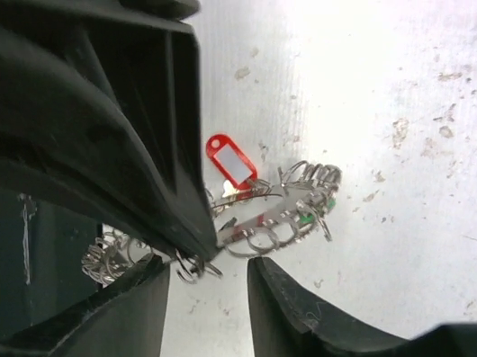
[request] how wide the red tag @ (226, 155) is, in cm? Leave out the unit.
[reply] 2.2
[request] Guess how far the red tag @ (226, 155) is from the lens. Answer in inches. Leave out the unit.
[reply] 11.9
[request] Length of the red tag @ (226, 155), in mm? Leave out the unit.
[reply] 42
